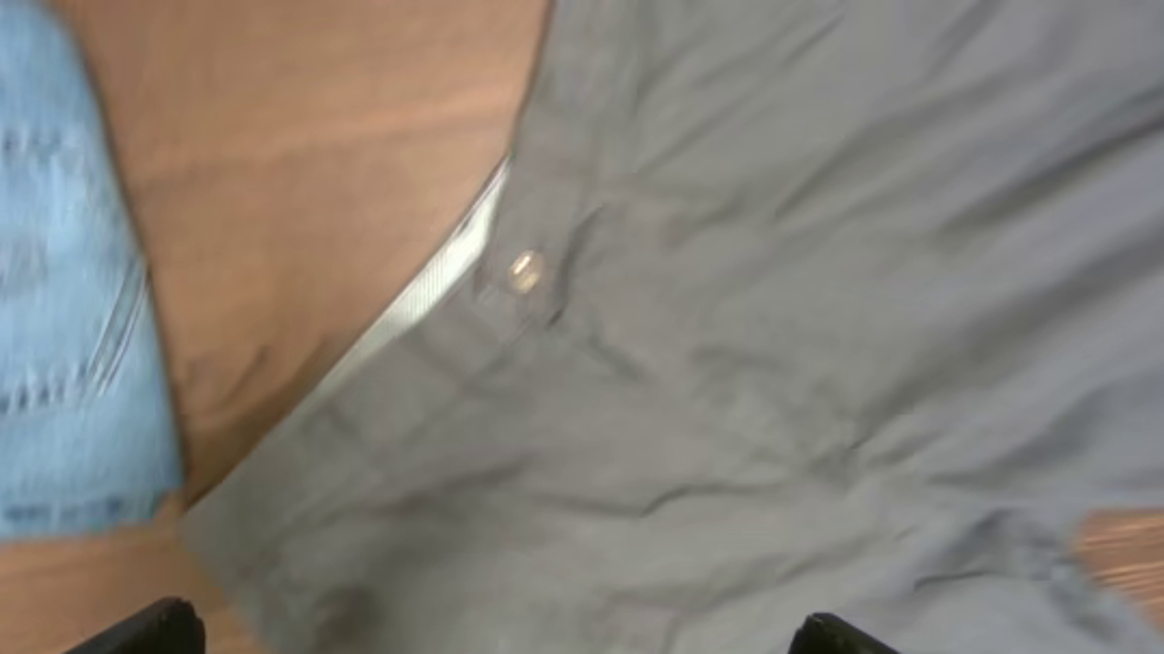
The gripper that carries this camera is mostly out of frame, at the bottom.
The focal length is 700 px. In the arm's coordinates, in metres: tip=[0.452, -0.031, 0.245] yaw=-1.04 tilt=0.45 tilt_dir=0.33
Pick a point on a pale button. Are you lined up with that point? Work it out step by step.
Pale button: pixel (530, 266)
Going straight down, the gripper lands at: (449, 448)
Gap right in the picture ≈ 0.039 m
Gap up in the picture ≈ 0.091 m
Picture right, in the arm's axes = (cos(yaw), sin(yaw)) = (cos(-1.04), sin(-1.04)) = (0.506, -0.862)
Picture up, in the arm's axes = (-sin(yaw), cos(yaw)) = (0.862, 0.506)
Move = gap right · picture right + gap up · picture up = 0.039 · (0.506, -0.862) + 0.091 · (0.862, 0.506) = (0.098, 0.012) m
Target = tip + move = (0.452, -0.031) + (0.098, 0.012) = (0.550, -0.019) m
Distance to move = √(0.098² + 0.012²) = 0.099 m
Lined up (within 0.02 m)? 0.099 ≥ 0.02, so no
